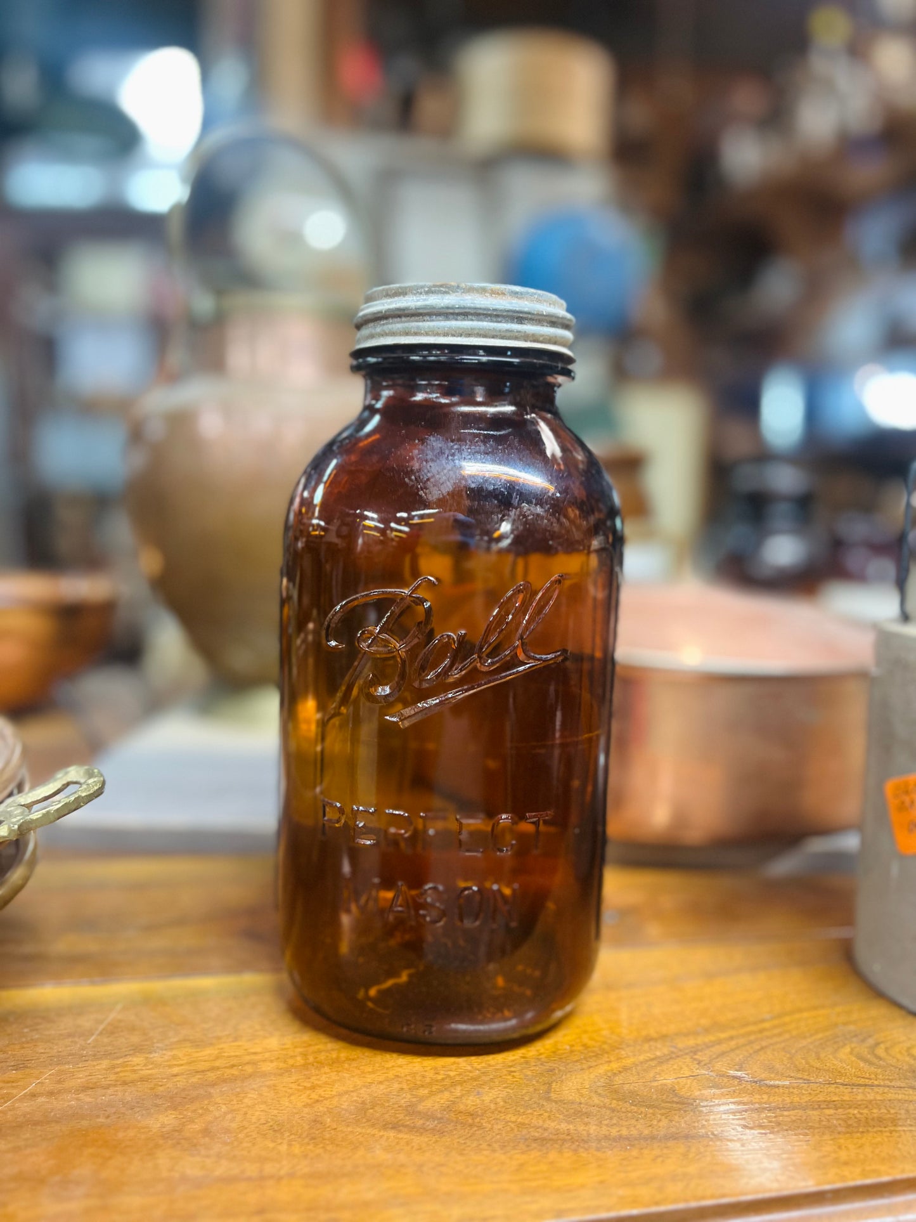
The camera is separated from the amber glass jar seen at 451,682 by 20.3 inches.
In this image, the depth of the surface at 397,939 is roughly 20.3 inches.
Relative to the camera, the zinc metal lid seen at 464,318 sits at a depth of 19.4 inches.
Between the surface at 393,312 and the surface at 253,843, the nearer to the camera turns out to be the surface at 393,312.
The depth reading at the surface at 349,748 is 20.6 inches.
